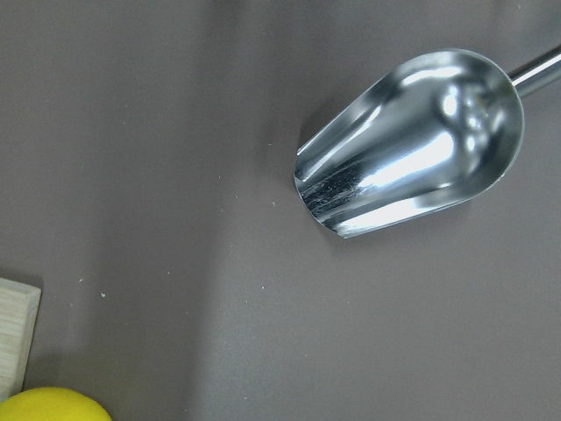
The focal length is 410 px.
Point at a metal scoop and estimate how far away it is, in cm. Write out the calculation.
Location: (431, 136)
Opposite edges: (294, 178), (520, 102)
Apparent size = sqrt((520 - 294)**2 + (178 - 102)**2) = 238 px
Real size ~ 15.4 cm
Distance = focal length * real size / apparent size = 410 * 15.4 / 238 = 26.5 cm
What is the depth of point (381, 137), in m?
0.273
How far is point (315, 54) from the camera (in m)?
0.288
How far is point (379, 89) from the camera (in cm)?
26.6
